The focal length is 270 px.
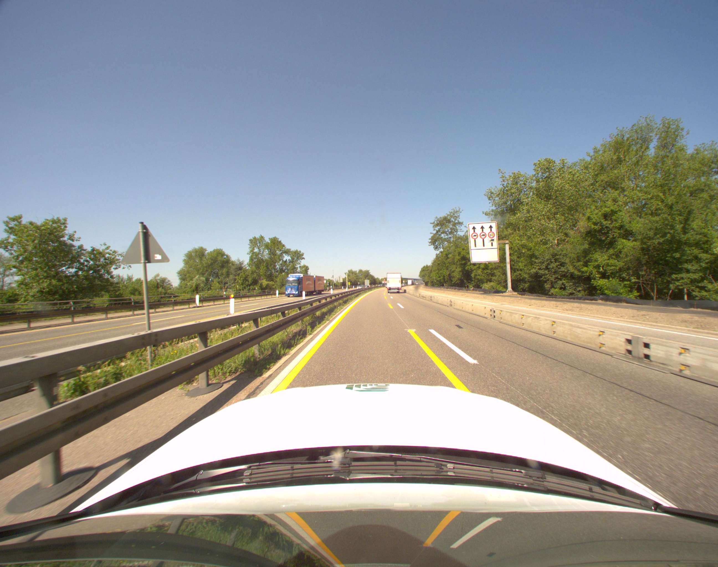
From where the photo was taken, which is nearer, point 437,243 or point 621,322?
point 621,322

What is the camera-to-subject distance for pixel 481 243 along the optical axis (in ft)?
92.8

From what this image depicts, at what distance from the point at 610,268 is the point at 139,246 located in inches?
901

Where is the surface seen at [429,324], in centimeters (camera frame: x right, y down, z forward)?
(251, 160, 1030)

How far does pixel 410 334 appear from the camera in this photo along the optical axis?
26.8 feet

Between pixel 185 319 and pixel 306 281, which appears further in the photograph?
pixel 306 281

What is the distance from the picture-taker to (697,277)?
13.5 m

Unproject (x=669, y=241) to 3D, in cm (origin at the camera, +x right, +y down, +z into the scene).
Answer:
(1671, -218, 1467)

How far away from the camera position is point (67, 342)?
1068 centimetres

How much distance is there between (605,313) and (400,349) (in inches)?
423

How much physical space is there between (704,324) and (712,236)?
30.4 ft

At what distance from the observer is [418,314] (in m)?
13.8

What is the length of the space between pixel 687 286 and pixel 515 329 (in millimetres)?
13171

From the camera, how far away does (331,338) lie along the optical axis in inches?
310

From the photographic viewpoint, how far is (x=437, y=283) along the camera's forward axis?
71.6 m

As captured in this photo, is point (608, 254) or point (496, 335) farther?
point (608, 254)

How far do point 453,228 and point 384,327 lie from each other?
4678cm

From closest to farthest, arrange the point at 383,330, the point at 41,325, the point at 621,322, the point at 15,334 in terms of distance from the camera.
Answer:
1. the point at 383,330
2. the point at 621,322
3. the point at 15,334
4. the point at 41,325

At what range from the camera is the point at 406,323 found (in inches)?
412

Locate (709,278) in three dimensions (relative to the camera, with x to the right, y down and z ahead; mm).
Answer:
(17296, -169, 13454)

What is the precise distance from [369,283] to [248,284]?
34.5 m

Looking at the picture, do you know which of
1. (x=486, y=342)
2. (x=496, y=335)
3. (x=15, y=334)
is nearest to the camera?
(x=486, y=342)

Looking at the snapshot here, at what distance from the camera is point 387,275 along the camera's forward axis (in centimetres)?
4374
